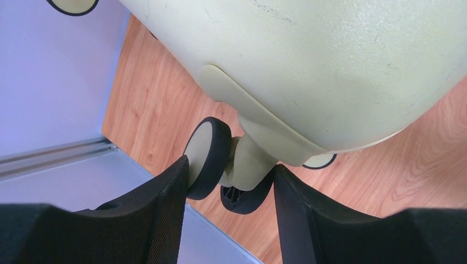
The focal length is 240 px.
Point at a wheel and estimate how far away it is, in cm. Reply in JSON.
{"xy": [206, 151], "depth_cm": 12.5}
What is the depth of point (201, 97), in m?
0.413
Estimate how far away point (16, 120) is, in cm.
38.3
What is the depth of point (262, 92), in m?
0.084
